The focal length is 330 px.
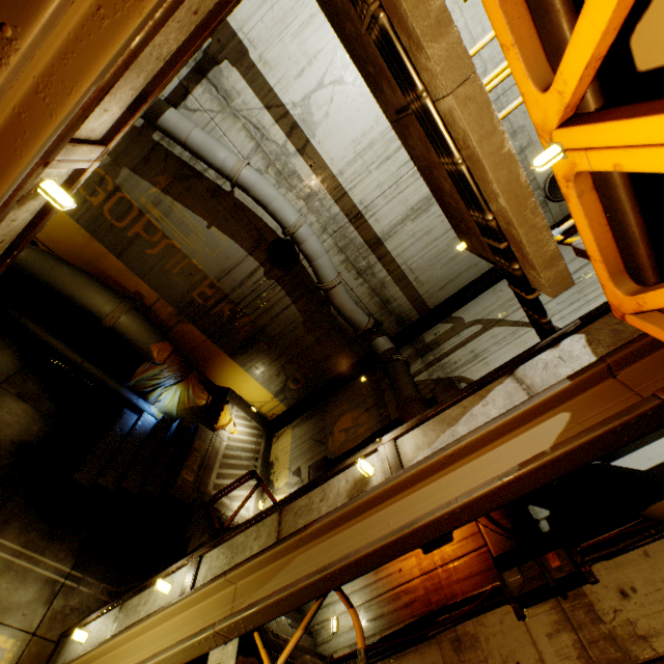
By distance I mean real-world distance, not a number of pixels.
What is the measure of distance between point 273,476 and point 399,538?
7.21m

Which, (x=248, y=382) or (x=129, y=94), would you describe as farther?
(x=248, y=382)

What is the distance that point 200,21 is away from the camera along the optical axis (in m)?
1.95

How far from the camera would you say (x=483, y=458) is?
272cm

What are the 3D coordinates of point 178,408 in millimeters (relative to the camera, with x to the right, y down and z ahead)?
(-4120, 2053, 8938)

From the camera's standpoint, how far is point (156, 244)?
324 inches

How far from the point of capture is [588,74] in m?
1.28

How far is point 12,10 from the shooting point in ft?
3.63

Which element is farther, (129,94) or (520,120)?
(520,120)

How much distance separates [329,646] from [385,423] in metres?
3.96

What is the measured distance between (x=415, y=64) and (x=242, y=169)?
4.80 metres

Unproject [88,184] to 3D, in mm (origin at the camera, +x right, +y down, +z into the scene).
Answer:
(-5545, -3369, 7566)

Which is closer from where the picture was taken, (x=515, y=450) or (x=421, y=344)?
(x=515, y=450)

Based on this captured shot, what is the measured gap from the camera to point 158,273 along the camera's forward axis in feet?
28.1

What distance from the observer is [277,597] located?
285cm

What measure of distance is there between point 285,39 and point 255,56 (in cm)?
68

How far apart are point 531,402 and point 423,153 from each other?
2.79 metres

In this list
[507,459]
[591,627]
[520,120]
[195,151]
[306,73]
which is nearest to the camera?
[507,459]

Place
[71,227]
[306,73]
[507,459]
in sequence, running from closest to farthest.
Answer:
[507,459] < [306,73] < [71,227]

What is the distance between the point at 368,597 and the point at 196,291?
25.0 feet

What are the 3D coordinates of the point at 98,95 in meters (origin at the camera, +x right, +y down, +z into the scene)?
(-1.20, -1.21, 1.70)

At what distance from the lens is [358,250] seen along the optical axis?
28.2 feet

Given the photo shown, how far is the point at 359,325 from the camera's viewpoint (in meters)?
8.20
